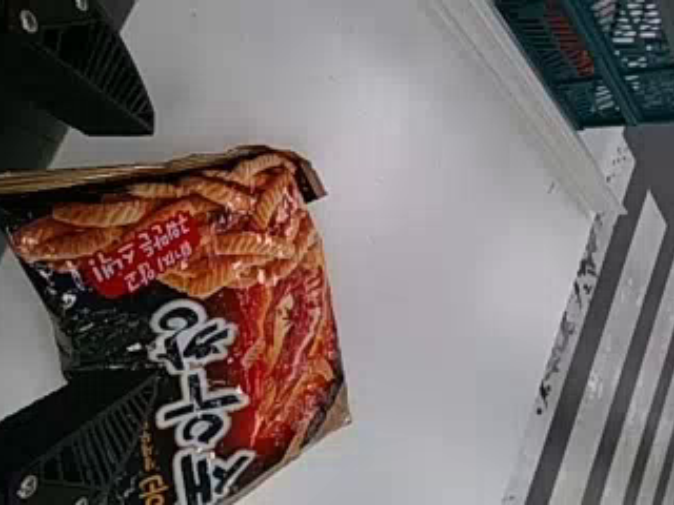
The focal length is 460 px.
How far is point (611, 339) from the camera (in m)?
2.883
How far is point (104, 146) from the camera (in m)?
0.232
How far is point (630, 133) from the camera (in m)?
2.608
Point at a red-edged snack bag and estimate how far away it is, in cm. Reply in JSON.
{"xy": [169, 249], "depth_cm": 20.8}
